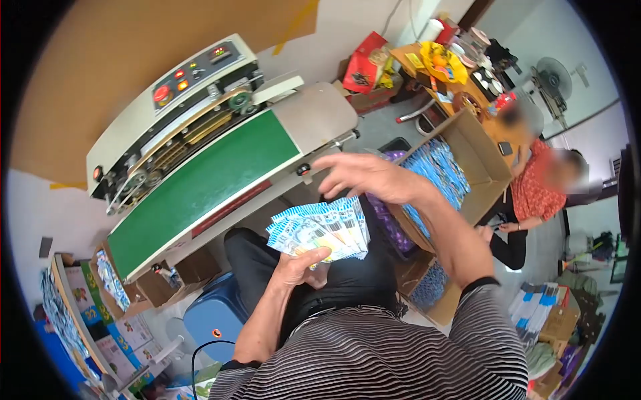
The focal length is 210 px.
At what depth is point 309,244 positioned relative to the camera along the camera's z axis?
316 mm

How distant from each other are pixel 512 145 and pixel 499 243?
0.677m

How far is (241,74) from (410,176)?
0.390 metres

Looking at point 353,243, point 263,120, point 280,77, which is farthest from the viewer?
point 263,120

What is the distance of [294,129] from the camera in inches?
16.67

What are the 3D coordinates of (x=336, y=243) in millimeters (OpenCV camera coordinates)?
(21, 72, 301)

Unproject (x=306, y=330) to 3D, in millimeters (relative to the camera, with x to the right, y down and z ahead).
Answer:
(-30, 252, 322)

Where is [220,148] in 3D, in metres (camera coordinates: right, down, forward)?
(-0.238, -0.111, 0.424)

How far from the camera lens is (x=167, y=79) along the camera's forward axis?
305mm

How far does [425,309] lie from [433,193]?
0.825m

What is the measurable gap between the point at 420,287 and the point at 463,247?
71.4 centimetres

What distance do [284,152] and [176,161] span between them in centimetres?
27.2

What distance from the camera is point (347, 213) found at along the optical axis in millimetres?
274

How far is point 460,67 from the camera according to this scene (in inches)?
25.45

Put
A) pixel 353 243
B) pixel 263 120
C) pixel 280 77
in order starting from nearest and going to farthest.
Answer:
pixel 353 243
pixel 280 77
pixel 263 120

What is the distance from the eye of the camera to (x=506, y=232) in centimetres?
94.4

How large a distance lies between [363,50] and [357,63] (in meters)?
0.081

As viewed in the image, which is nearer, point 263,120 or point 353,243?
point 353,243

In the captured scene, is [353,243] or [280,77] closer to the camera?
[353,243]

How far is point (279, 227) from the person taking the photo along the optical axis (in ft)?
1.022

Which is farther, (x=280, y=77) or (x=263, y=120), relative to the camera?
(x=263, y=120)

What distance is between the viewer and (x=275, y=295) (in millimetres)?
337

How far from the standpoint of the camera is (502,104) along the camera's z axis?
1.850 feet
